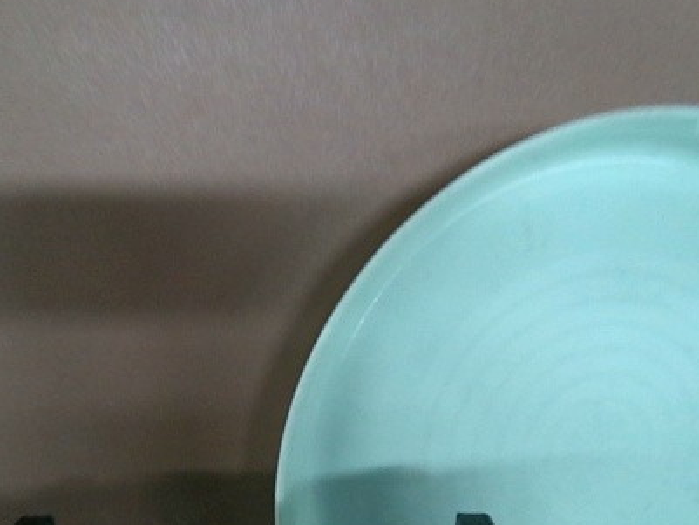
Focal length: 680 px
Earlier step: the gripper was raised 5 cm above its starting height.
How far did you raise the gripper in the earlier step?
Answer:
5 cm
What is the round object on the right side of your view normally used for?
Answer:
Serving or holding food
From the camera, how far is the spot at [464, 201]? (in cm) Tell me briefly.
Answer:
About 16.4 centimetres from the camera.
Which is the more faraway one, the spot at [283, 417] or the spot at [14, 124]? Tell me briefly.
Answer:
I'd go with the spot at [283, 417].
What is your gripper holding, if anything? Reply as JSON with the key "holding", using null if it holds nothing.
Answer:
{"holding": null}
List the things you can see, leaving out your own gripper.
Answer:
A pale green plate on a brown surface
